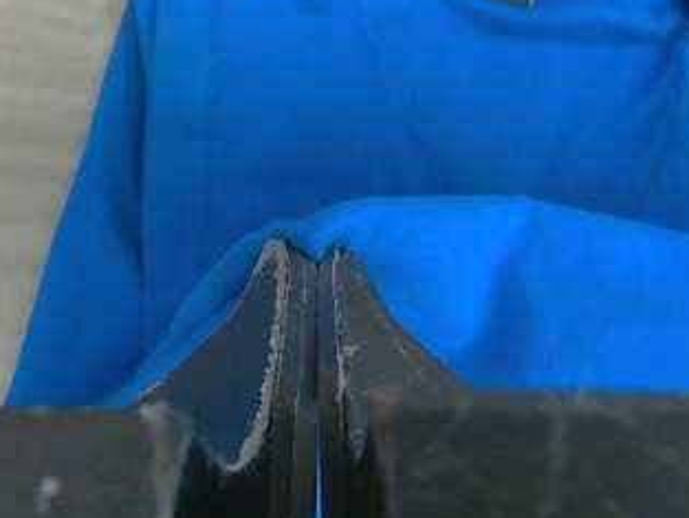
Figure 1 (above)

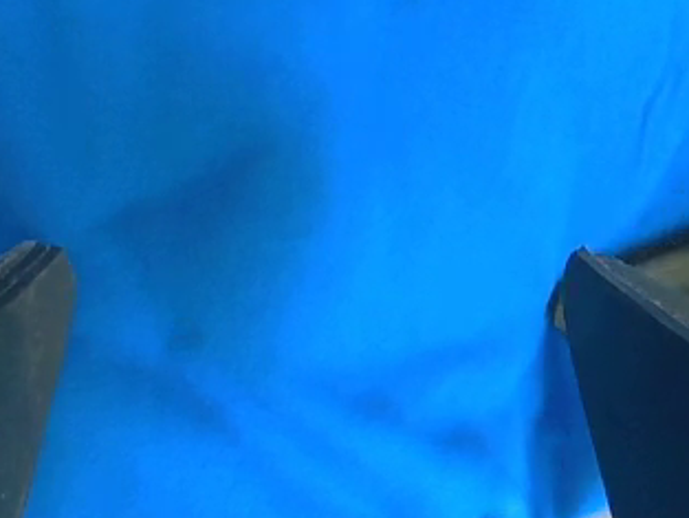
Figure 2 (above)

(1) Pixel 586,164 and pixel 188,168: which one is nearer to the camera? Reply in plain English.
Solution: It looks like pixel 188,168 is nearer.
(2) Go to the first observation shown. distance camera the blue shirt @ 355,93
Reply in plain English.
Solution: About 11.3 inches.
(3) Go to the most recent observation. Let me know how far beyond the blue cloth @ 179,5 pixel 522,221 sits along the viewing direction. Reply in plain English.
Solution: Around 3.0 inches, I think.
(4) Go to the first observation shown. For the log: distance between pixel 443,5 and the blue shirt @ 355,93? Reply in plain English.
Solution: Roughly 1.9 inches.
